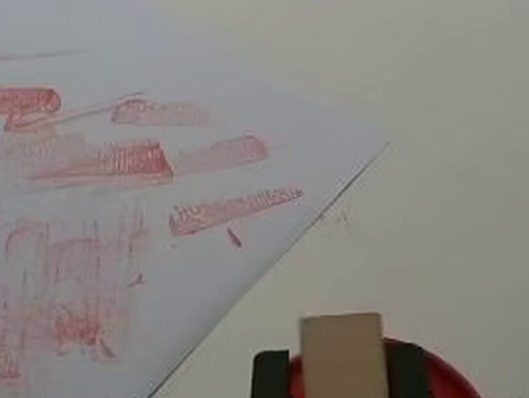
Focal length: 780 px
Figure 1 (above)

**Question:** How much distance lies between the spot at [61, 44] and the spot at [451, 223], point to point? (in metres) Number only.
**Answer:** 0.154

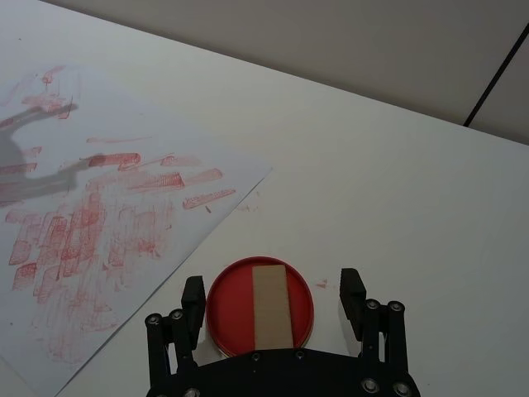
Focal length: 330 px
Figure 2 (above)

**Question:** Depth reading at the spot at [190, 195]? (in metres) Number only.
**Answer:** 0.258

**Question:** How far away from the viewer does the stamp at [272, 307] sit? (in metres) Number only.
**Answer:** 0.185

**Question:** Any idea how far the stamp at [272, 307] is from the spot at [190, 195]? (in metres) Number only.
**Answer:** 0.116

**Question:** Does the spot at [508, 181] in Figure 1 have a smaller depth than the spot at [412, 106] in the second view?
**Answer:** yes

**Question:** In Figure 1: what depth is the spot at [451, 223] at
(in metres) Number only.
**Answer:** 0.244

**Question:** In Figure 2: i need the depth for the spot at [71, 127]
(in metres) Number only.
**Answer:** 0.297

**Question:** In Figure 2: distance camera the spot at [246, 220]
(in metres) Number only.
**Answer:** 0.246

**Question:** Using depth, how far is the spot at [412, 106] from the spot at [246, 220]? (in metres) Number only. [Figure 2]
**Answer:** 0.237

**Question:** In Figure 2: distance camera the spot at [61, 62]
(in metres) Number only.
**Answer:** 0.352

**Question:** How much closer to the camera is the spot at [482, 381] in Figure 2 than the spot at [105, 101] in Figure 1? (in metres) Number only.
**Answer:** 0.087

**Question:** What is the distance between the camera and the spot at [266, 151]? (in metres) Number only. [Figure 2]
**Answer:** 0.288

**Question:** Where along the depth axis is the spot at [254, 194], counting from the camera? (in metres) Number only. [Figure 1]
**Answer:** 0.250

